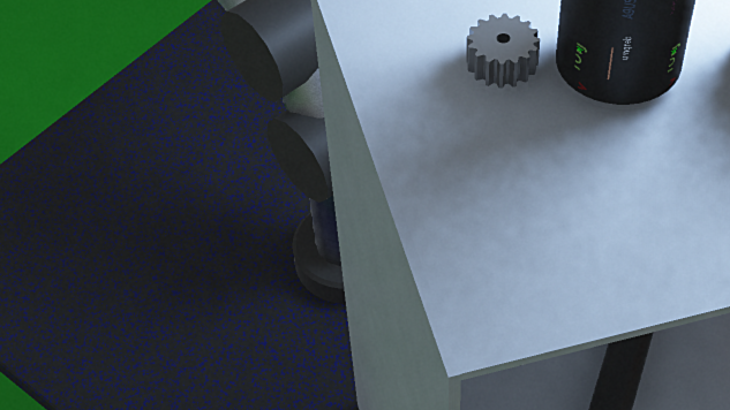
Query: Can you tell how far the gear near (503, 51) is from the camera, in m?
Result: About 0.70 m.
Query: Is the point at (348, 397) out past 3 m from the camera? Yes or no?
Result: no
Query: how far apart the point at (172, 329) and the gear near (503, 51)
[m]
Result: 0.65 m
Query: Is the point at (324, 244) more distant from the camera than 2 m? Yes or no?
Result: no
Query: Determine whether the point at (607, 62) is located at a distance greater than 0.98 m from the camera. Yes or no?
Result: no
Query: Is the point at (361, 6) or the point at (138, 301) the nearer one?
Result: It's the point at (361, 6).
